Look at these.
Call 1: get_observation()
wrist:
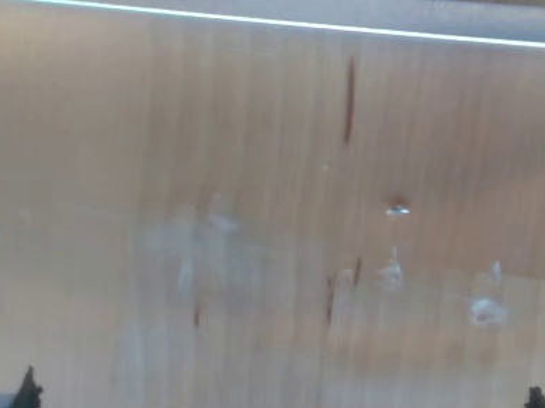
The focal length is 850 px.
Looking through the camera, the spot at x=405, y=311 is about 0.17 m away.
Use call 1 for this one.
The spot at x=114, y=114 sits 0.17 m from the camera.
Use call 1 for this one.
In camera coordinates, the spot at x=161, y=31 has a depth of 0.16 m.
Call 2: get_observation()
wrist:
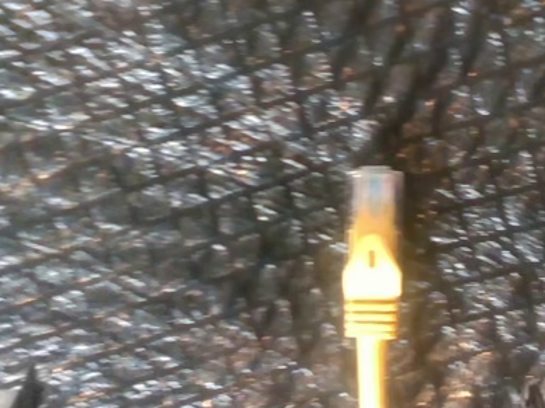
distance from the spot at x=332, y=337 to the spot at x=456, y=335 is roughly 0.03 m
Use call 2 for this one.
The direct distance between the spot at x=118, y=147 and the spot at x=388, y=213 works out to 0.06 m.
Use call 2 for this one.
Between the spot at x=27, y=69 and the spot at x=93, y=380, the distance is 0.08 m.
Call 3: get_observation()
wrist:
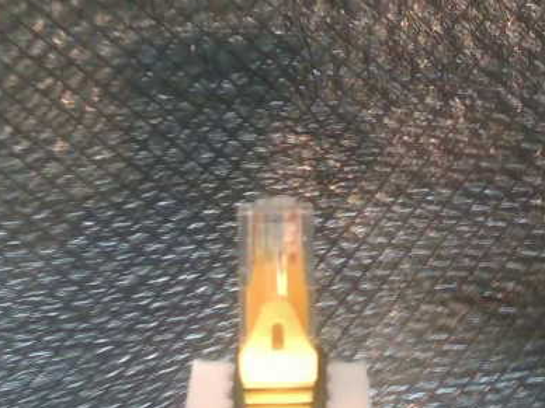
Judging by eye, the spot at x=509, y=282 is 0.37 m from the camera.
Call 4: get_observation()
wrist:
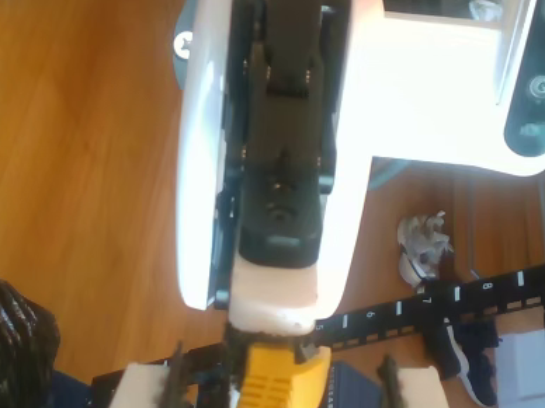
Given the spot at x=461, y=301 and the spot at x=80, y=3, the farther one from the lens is the spot at x=80, y=3.
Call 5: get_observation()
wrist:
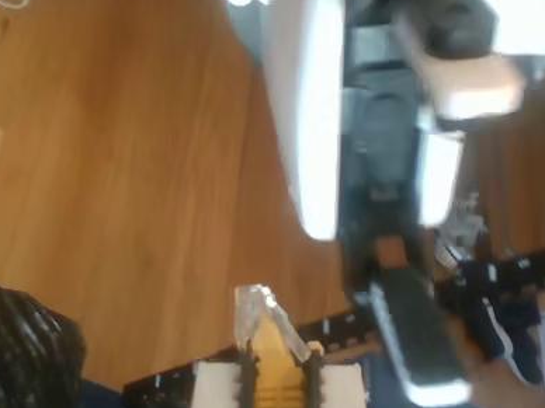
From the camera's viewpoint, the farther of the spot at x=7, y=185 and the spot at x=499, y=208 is the spot at x=499, y=208.
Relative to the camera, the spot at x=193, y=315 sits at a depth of 2.15 m.
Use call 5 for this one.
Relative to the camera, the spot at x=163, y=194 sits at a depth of 2.20 m.
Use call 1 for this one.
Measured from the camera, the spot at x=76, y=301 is 0.18 m away.
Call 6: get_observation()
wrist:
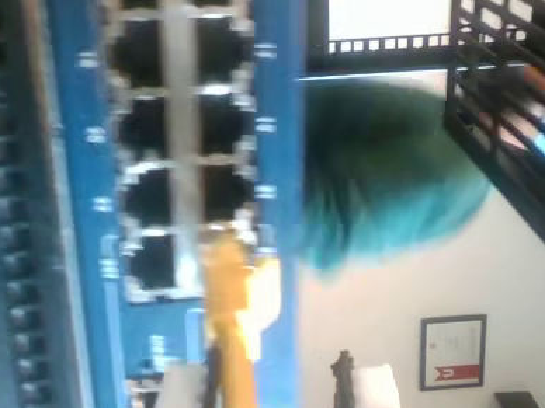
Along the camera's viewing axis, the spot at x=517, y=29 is 0.46 m out.
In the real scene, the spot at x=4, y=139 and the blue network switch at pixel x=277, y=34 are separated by 0.05 m, point to point.
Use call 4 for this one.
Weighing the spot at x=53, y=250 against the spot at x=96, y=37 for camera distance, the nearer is the spot at x=53, y=250.
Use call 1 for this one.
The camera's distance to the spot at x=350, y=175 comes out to 0.16 m.
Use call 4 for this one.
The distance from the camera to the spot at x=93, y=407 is 0.76 m.
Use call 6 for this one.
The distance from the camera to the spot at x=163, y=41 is 0.15 m.
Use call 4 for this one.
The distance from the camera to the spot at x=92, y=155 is 2.12 m.
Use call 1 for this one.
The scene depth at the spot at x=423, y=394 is 0.17 m.
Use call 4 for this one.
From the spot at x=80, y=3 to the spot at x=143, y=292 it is 0.77 m.
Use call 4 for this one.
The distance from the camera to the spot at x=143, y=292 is 2.15 m.
